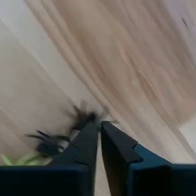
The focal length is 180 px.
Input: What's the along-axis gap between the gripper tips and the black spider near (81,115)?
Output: 0.8 cm
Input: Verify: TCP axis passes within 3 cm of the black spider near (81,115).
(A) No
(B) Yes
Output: B
